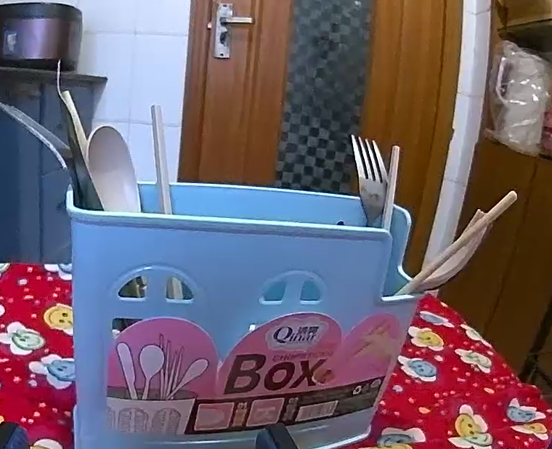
Where along the depth axis is the pale spoon located at (114, 169), counting from the camera?
=> about 20.3 centimetres
Tell me how far into the scene the light blue utensil box located at (232, 325) sits, measured from the camera.
=> about 19.2 centimetres
Find the depth of the point at (298, 126).
=> about 138.9 centimetres
Need depth of the wooden door located at (323, 20) from the camera.
=> about 130.8 centimetres
Tell me whether the point at (296, 350) is closer to the camera than the metal fork located at (370, 176).
=> yep
